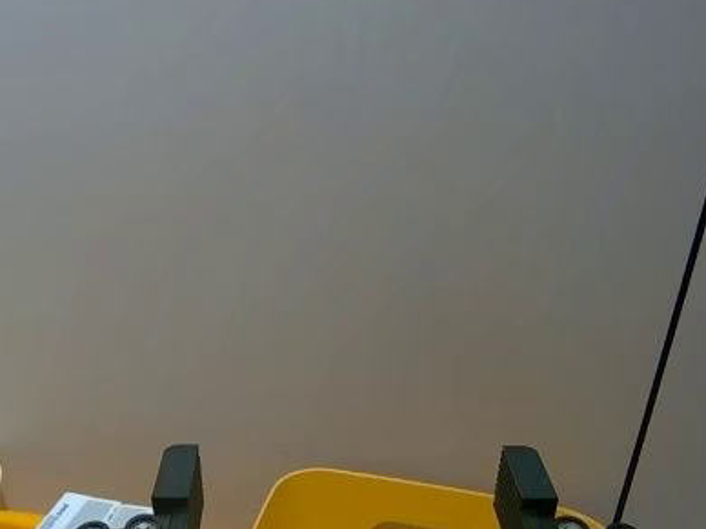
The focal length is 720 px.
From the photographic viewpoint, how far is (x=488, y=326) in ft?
1.350

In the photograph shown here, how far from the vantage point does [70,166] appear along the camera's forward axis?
41.7 centimetres

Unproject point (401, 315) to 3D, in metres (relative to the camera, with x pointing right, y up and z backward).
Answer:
(0.027, -0.030, -0.416)

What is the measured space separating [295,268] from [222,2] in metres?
0.148

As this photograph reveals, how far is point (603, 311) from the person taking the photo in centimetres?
40.1

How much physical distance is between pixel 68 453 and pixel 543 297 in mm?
327

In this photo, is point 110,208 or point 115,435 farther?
point 115,435

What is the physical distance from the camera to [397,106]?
1.267 feet

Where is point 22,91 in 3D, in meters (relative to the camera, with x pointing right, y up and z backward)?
(-0.191, 0.100, -0.409)

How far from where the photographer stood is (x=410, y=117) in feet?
1.270

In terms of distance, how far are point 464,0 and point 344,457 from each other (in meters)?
0.270

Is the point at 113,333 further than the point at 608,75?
Yes

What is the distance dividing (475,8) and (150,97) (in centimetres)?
18.0

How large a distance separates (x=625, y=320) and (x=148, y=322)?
279 millimetres

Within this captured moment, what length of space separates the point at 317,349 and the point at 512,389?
117 mm

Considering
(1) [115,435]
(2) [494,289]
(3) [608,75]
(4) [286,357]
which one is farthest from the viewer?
(1) [115,435]

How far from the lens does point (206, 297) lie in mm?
428

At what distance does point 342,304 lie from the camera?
0.419 m

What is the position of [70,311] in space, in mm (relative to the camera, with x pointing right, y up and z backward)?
(-180, -30, -442)

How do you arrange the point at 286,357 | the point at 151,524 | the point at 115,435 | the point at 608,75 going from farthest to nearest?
the point at 115,435 → the point at 286,357 → the point at 608,75 → the point at 151,524

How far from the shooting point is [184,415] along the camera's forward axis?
1.480ft

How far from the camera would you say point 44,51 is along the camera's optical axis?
0.402 meters
